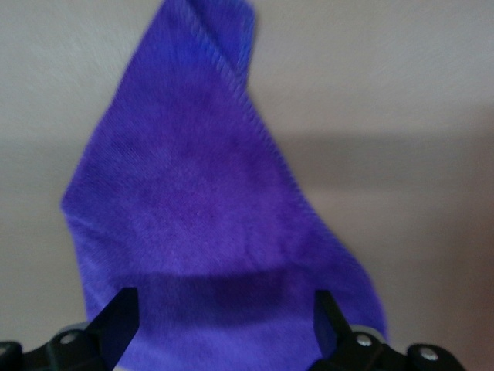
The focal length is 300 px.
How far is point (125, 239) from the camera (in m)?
0.17
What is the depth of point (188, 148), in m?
0.16
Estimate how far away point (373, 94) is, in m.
0.16
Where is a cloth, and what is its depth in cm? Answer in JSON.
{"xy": [208, 216], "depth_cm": 16.7}
